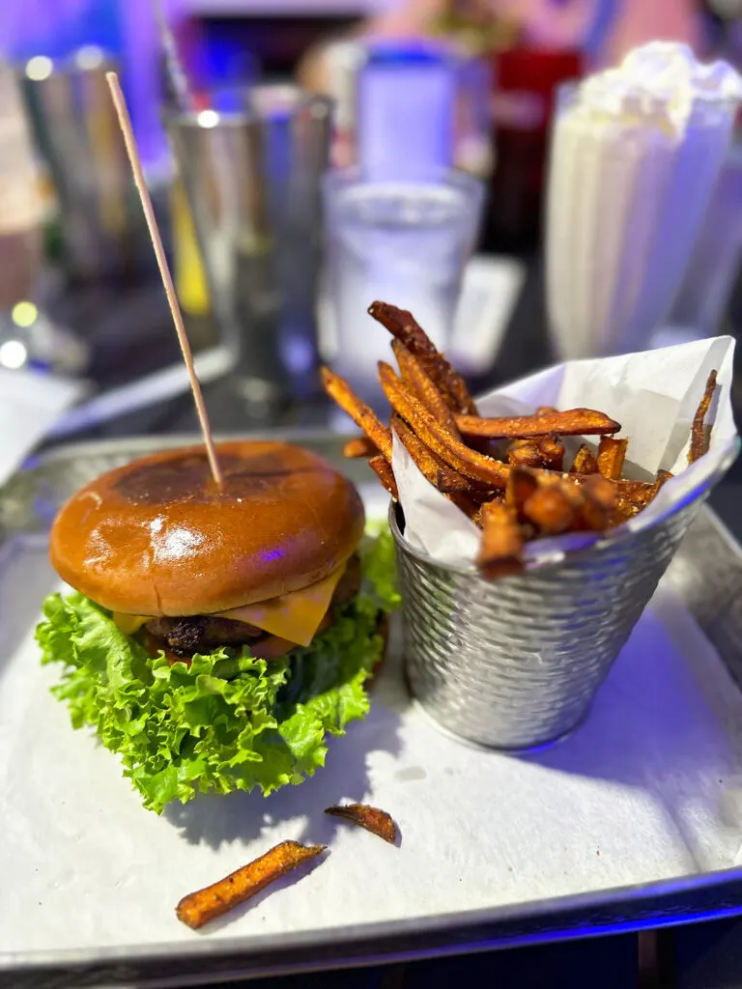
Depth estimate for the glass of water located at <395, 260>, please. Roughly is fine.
Along the camera's viewing axis, the glass of water located at <395, 260> is 19 inches out.
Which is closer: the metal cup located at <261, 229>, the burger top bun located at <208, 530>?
Comparing the metal cup located at <261, 229> and the burger top bun located at <208, 530>, the smaller distance from the camera belongs to the burger top bun.
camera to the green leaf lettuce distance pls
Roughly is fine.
The depth of the green leaf lettuce is 12 inches.
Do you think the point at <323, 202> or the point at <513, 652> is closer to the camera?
Between the point at <323, 202> and the point at <513, 652>, the one more in the foreground is the point at <513, 652>.
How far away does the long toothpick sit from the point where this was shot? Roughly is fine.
The distance between the lens and the long toothpick is 12 inches.
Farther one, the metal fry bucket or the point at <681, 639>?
As for the metal fry bucket and the point at <681, 639>, the farther away is the point at <681, 639>.
